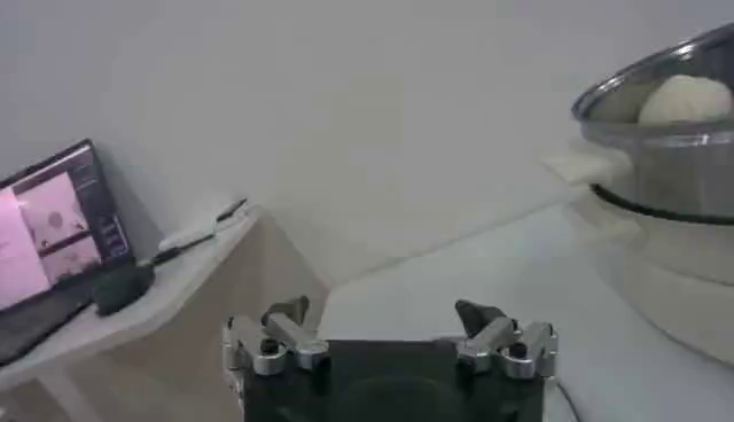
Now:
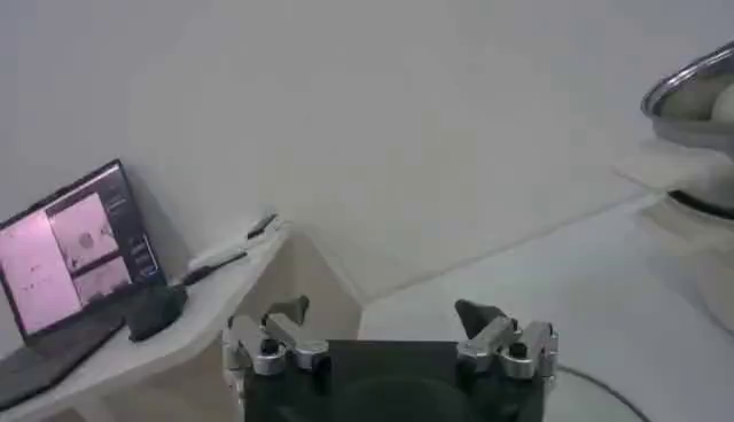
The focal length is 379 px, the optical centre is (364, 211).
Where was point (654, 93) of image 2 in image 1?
[585, 98]
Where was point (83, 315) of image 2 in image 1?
[51, 293]
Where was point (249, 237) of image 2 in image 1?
[218, 221]
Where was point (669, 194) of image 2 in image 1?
[590, 189]
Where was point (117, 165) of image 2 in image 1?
[88, 145]
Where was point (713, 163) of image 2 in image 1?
[616, 162]
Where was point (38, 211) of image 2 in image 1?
[6, 189]
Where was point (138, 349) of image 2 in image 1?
[103, 323]
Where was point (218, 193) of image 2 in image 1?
[190, 176]
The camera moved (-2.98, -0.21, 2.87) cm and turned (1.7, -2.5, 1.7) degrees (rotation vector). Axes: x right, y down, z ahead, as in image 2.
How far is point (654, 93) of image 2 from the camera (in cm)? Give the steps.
Match in image 1: (585, 98)
Lens distortion: small
Corrected for the turn = (585, 98) rotated by (-1.7, 2.5, -1.7) degrees = (602, 100)
Shift in x = 602 − 654 = -52 px
Pixels from centre = 602 − 364 = 238 px
Depth = (focal length × move right − pixels from centre × move ahead) ÷ shift = (379 × (-2.98) − 238 × 2.87) ÷ (-52) = (-1129.42 − 683.06) ÷ (-52) = -1812.48 ÷ (-52) = 34.9 cm
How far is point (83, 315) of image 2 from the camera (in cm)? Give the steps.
Match in image 1: (51, 293)
Lens distortion: small
Corrected for the turn = (51, 293) rotated by (-1.7, 2.5, -1.7) degrees = (78, 311)
Shift in x = 78 − 83 = -5 px, too small to triangulate
Depth ≈ 73.6 cm
